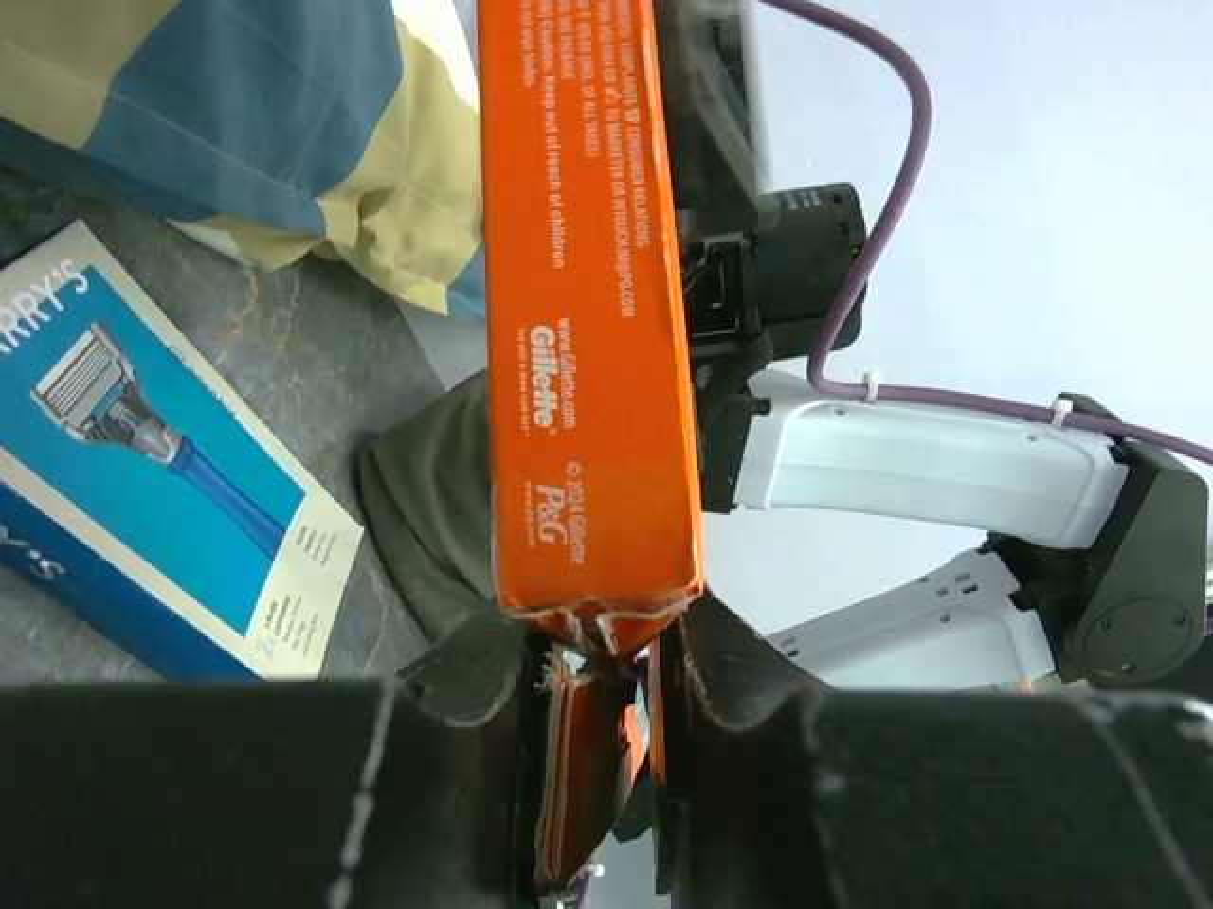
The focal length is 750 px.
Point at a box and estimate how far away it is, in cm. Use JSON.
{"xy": [158, 510], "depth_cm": 28.1}
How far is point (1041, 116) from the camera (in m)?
0.597
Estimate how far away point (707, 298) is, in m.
0.317
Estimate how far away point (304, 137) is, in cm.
34.5
